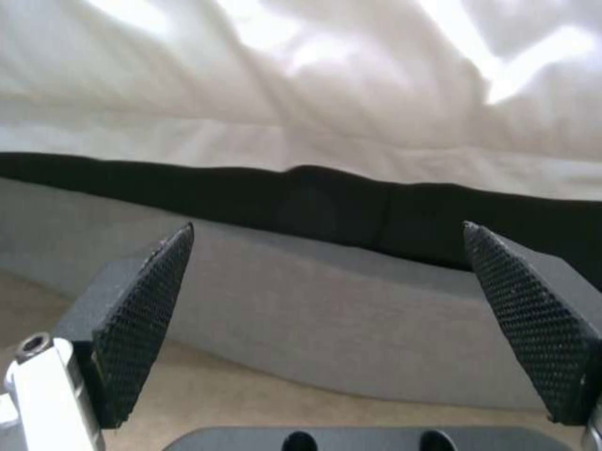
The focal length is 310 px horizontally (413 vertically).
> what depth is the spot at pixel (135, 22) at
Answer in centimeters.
21.9 centimeters
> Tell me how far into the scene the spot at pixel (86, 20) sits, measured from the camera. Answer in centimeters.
21.9 centimeters
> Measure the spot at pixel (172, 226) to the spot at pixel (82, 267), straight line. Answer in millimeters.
174 millimeters
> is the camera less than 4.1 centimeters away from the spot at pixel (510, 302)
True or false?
False
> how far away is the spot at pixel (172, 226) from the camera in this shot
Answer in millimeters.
405 millimeters
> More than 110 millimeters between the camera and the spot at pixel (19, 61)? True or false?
True
